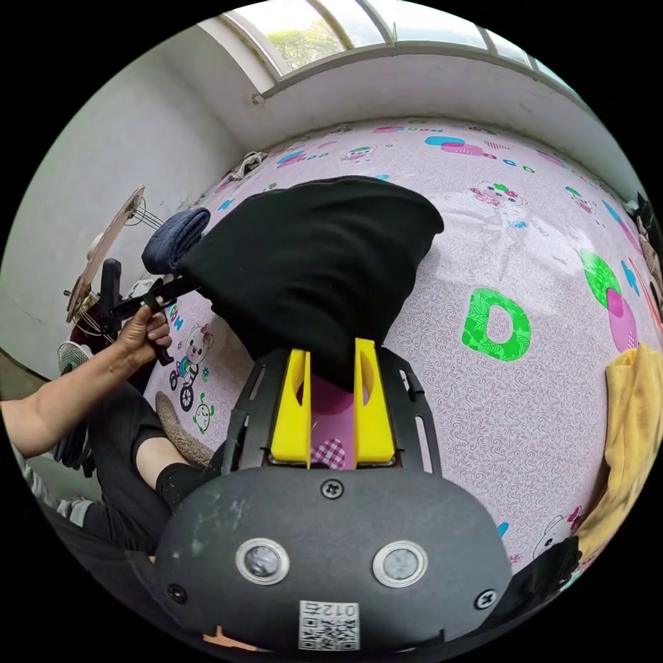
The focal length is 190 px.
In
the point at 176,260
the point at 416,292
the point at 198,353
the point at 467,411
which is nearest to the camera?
the point at 467,411

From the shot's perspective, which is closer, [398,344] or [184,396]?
[398,344]

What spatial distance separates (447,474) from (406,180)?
113.4cm

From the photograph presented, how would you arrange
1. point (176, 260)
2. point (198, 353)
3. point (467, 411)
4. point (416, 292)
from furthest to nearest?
point (176, 260) → point (198, 353) → point (416, 292) → point (467, 411)

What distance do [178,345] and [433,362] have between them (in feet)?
3.715

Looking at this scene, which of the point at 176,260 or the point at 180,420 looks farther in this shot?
the point at 176,260

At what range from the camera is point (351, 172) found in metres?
0.901

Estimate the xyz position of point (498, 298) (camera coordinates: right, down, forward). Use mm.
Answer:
(455, -109, 412)

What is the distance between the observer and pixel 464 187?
23.10 inches

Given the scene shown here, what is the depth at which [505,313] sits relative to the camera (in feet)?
1.290

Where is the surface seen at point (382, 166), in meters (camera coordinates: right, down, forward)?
(0.278, -0.978, 0.832)

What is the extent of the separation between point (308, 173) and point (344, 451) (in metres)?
1.606

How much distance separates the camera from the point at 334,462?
42.1 cm

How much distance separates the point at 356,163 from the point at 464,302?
1.147 m

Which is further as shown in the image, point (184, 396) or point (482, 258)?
point (184, 396)

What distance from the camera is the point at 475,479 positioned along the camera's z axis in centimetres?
29.6

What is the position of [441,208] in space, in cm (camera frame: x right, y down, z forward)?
(42.0, -50.4, 58.5)

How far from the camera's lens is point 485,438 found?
324 millimetres

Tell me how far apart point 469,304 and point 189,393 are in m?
1.068

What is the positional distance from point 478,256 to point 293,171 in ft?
5.056

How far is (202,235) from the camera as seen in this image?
1320mm

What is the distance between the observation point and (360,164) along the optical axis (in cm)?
91.8

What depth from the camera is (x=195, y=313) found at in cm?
87.3
